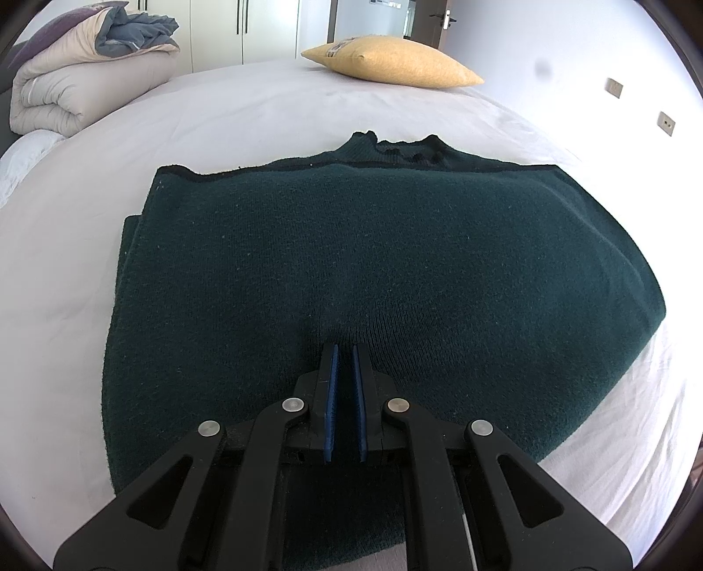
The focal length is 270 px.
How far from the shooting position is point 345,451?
0.098 m

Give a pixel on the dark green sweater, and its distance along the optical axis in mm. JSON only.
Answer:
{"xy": [352, 272], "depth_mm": 142}

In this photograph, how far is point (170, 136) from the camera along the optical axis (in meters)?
0.330

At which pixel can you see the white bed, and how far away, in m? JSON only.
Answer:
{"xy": [264, 114], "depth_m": 0.373}

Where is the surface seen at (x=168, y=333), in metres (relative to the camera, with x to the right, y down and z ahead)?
(-0.090, 0.023, 0.115)

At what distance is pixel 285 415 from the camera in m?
0.072

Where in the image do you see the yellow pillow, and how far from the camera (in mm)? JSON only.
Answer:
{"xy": [391, 62], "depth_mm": 502}

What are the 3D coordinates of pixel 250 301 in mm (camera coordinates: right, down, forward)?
(-47, 7, 128)

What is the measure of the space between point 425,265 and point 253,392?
0.110 metres

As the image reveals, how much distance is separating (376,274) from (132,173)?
361mm

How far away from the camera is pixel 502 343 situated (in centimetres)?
13.0

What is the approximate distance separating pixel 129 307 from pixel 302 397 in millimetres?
113

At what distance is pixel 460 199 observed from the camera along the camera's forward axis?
0.596 feet

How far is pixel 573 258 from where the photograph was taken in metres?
0.169

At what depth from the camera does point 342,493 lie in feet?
0.296

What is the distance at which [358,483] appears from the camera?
93 mm

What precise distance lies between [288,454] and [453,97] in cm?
81.6

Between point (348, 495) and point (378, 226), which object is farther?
point (378, 226)

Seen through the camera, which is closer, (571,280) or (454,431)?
(454,431)

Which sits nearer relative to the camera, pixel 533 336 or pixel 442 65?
pixel 533 336
